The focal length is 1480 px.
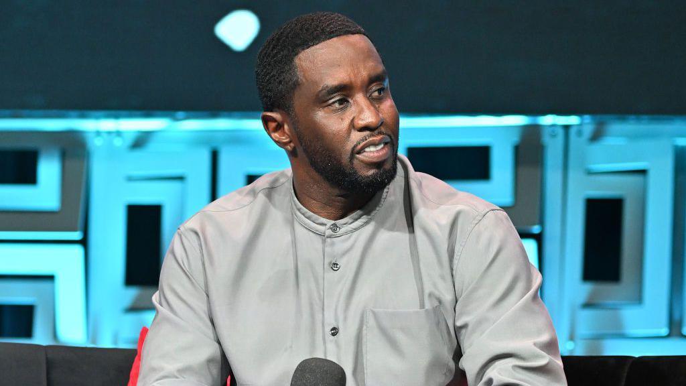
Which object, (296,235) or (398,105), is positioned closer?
(296,235)

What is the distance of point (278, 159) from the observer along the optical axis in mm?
6098

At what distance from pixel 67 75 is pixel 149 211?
70 centimetres

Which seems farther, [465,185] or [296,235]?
[465,185]

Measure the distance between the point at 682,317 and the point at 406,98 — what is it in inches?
56.9

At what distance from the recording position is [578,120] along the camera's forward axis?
19.4 feet

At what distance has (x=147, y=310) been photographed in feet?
20.5

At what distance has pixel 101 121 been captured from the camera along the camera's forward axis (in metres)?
6.05

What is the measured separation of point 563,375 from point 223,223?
1.07m

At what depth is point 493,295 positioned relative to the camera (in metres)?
3.28

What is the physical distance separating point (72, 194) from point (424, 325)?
303 cm

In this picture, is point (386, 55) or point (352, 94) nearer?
point (352, 94)

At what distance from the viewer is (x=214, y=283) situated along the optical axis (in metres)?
3.70

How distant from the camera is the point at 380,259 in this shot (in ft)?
11.9

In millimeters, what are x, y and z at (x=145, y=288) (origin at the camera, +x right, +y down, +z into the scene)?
(-835, 403, 6258)

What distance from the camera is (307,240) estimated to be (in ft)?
12.4

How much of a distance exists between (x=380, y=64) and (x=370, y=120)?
0.70 feet

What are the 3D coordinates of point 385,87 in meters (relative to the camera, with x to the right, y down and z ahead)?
(0.10, -0.26, 3.60)

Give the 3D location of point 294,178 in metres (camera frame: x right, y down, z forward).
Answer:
(-0.13, -0.04, 3.95)

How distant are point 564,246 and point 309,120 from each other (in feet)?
8.66

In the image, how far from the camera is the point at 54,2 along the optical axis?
595 centimetres
